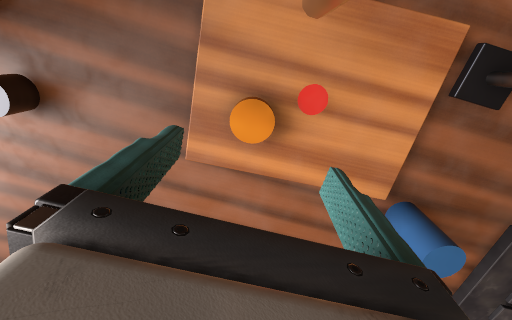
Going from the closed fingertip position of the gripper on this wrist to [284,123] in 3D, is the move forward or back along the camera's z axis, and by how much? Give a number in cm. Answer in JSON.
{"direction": "forward", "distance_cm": 11.6}

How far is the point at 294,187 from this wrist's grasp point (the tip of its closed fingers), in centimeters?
17.4

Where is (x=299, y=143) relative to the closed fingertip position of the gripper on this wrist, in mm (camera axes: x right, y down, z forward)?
(56, -22, 126)

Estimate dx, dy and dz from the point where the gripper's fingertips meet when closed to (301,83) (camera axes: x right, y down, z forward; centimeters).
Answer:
(5.3, -8.9, 9.8)

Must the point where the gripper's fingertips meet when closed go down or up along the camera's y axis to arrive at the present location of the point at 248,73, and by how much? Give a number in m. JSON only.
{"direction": "up", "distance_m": 0.100}

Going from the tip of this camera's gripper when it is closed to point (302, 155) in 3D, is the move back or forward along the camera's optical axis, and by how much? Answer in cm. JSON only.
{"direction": "forward", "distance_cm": 13.2}

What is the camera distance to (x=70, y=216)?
0.060 meters

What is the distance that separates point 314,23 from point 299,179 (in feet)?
0.605

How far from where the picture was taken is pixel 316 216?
1.197ft

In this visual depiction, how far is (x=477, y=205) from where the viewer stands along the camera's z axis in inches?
13.92

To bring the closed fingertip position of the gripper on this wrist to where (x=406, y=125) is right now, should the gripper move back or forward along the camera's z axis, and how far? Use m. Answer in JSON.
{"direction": "forward", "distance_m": 0.115}

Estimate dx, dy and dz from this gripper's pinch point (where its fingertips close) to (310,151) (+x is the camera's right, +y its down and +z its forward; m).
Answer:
(0.070, -0.012, 0.130)

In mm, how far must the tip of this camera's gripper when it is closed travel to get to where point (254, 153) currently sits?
132

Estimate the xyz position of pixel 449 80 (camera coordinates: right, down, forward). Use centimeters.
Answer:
(22.7, -9.3, 29.0)

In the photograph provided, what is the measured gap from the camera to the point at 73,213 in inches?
2.42

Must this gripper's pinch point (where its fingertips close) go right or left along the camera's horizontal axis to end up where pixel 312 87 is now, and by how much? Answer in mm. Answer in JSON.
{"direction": "right", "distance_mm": 66}

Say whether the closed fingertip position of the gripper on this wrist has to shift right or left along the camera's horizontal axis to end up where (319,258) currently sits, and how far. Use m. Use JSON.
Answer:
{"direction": "right", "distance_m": 0.019}

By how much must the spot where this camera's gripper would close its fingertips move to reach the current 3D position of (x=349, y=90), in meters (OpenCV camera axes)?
(0.109, -0.082, 0.100)

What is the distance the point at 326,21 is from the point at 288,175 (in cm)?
18.3

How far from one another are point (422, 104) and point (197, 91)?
26.6 centimetres
